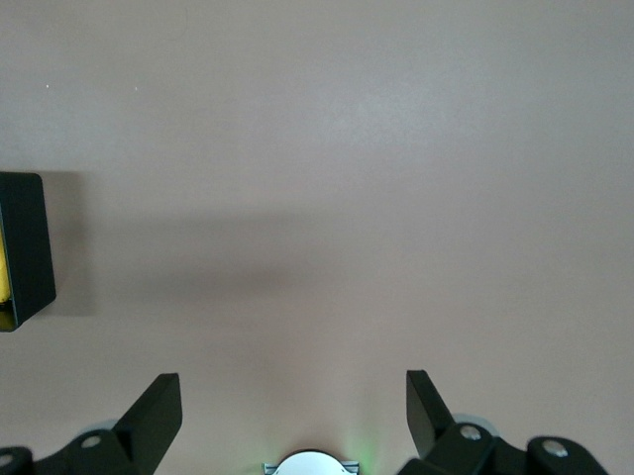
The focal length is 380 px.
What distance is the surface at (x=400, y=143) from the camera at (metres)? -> 0.608m
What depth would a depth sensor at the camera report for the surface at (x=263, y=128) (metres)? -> 0.603m
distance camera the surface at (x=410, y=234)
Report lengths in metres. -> 0.639m
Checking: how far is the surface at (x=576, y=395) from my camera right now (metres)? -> 0.703m
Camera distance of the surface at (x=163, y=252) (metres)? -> 0.649m
